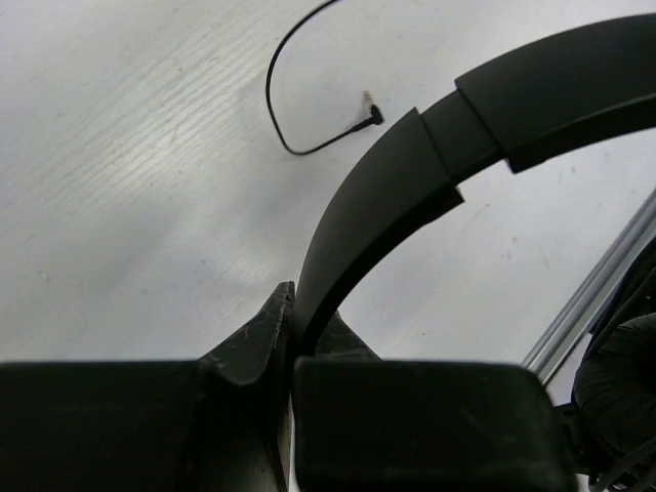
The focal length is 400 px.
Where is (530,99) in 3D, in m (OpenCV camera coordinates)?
(0.032, -0.023, 0.060)

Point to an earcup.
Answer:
(620, 374)

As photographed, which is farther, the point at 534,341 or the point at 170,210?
the point at 534,341

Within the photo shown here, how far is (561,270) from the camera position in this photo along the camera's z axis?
1.330ft

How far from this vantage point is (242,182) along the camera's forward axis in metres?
0.27

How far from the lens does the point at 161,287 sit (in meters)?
0.26

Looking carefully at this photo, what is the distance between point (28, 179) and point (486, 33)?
13.80 inches

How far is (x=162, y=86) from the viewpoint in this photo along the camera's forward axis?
24.2cm

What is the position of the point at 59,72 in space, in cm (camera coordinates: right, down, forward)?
(-14.5, -9.9, 22.1)

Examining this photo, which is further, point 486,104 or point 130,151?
point 130,151

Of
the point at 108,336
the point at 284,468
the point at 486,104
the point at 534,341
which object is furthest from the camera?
the point at 534,341

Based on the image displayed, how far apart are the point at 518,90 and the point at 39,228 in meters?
0.25

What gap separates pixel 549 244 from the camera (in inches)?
15.53

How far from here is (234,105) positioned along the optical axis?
26.0 centimetres

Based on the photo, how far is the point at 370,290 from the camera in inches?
12.58

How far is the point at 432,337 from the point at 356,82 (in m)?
0.22

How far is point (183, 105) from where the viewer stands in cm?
24.8

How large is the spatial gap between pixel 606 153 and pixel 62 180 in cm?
48.2
